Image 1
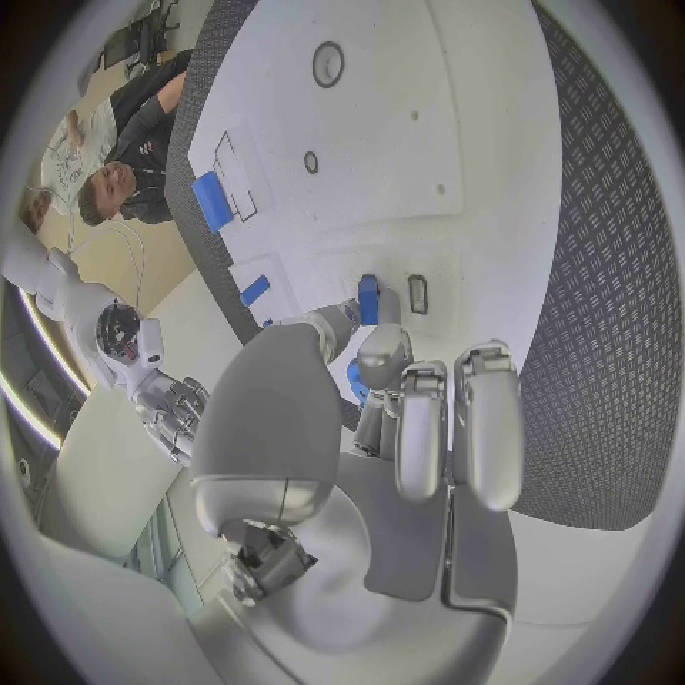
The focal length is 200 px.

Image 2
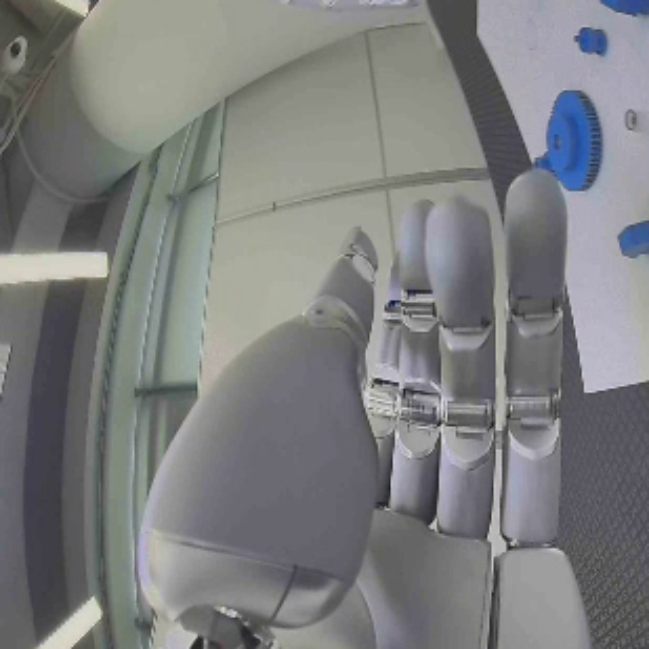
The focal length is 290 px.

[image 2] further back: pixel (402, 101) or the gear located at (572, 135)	Pixel (402, 101).
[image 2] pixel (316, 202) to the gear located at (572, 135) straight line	110.2 centimetres.
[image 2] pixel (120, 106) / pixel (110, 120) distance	12.8 centimetres.
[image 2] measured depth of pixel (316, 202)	117.3 centimetres.
